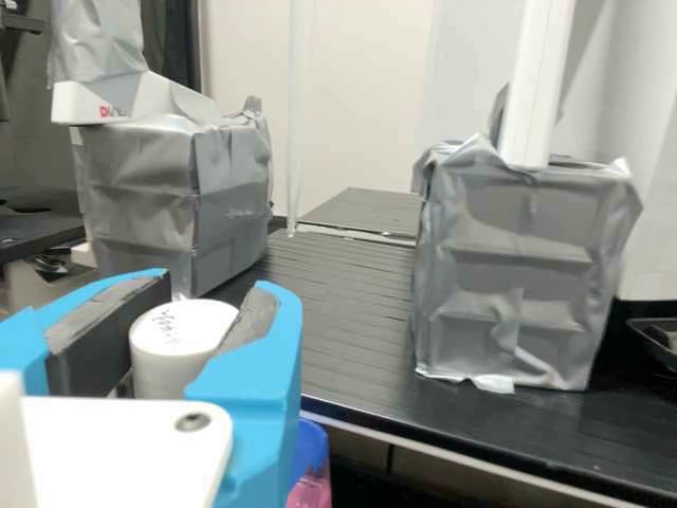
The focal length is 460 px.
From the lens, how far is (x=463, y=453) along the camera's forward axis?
0.659ft

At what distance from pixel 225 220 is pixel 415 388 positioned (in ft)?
0.57

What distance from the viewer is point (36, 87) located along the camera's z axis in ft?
3.30

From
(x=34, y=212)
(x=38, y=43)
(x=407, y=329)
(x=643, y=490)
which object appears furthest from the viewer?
(x=38, y=43)

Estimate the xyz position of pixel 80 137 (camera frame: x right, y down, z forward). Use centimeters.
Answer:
(-17.7, -7.9, 31.6)

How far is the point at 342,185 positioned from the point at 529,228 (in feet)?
3.02

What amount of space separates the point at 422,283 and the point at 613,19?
0.18m

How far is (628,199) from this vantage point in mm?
207

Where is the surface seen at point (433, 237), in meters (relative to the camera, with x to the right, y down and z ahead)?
(0.044, -0.008, 0.224)

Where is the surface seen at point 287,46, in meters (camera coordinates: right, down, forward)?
(-0.128, -0.481, 1.075)

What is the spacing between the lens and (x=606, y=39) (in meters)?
0.26

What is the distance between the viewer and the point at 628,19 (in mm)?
244

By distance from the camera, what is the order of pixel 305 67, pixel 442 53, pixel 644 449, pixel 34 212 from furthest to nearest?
1. pixel 442 53
2. pixel 34 212
3. pixel 305 67
4. pixel 644 449

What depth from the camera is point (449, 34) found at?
46.6cm

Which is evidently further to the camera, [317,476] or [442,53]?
[442,53]

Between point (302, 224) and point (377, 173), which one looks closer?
point (302, 224)

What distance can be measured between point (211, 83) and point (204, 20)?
0.14m

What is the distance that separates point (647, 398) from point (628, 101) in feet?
0.50

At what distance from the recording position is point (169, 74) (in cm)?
116.3

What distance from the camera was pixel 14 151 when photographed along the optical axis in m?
1.02

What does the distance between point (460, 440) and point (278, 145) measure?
1040mm

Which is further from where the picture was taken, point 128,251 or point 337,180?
point 337,180

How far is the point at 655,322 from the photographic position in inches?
9.82
